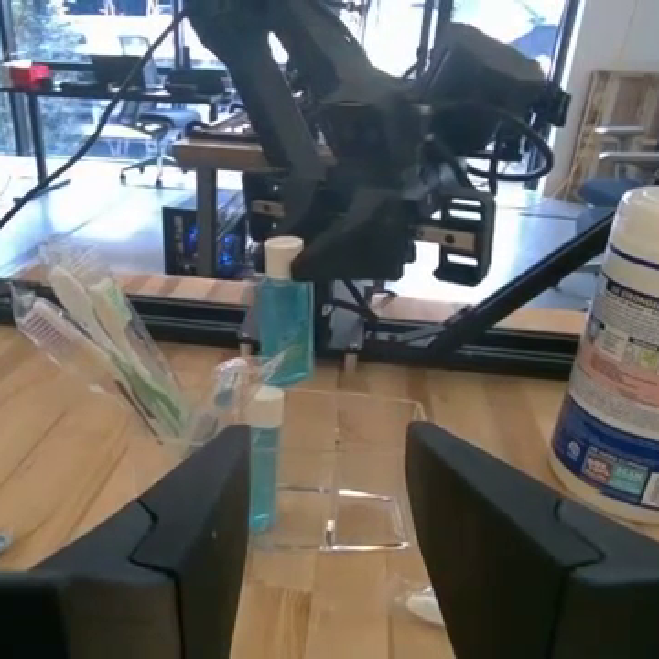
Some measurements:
how far r the fingers from the white cap @ column 282, row 248
[m] Roughly is fine. About 0.25 m.
